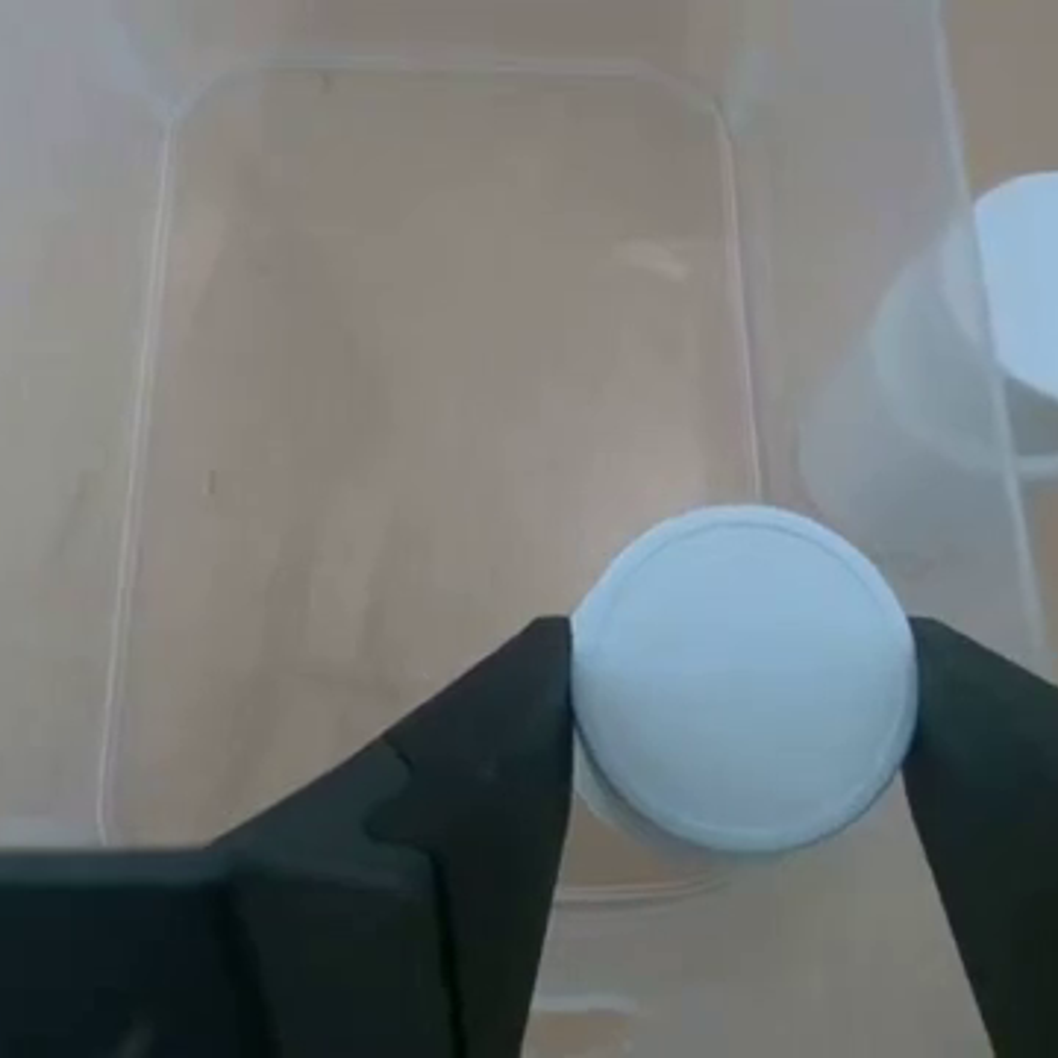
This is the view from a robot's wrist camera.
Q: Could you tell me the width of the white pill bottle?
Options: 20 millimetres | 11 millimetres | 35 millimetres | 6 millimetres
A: 35 millimetres
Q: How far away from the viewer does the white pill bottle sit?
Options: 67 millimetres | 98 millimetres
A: 98 millimetres
